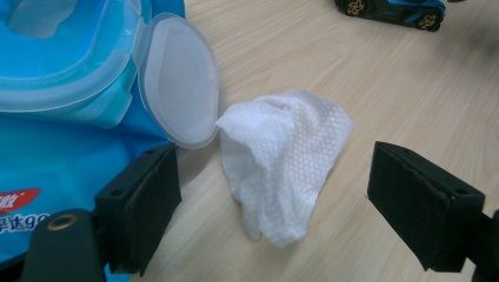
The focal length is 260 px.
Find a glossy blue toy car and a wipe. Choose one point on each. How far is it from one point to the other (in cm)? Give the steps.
Glossy blue toy car: pixel (418, 14), depth ≈ 28.7 cm
Wipe: pixel (285, 131), depth ≈ 15.3 cm
Offset in the image plane ≈ 21.8 cm
Depth offset = 28.7 - 15.3 = 13.4 cm
Straight-line distance = sqrt(offset in the image plane^2 + depth offset^2) = sqrt(21.8^2 + 13.4^2) = 25.6 cm
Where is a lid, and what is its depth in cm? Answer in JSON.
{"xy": [179, 78], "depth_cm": 15.3}
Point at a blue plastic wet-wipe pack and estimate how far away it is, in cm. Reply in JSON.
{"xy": [110, 71], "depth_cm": 11.2}
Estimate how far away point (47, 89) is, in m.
0.100
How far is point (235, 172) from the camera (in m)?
0.167
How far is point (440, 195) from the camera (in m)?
0.066
